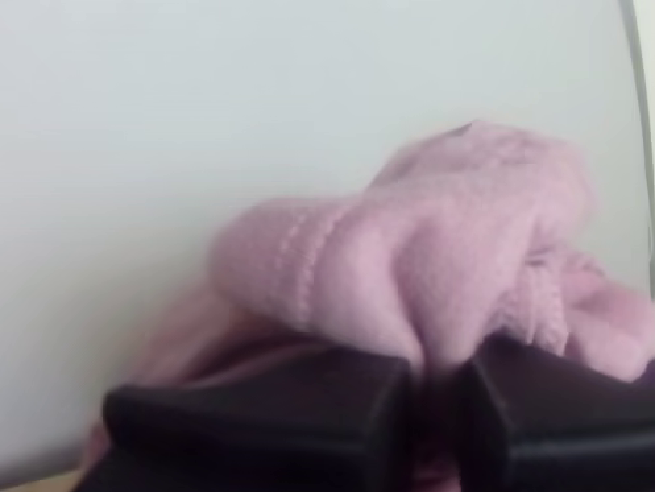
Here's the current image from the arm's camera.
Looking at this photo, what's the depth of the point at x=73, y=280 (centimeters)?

46 cm

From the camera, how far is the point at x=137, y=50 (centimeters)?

35 cm

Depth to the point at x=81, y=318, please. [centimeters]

49 cm

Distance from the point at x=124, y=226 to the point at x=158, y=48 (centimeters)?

18 cm

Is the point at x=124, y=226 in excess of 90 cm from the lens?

nope

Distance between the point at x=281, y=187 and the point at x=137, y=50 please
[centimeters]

19 cm

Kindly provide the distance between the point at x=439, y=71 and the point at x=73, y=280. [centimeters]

45 cm

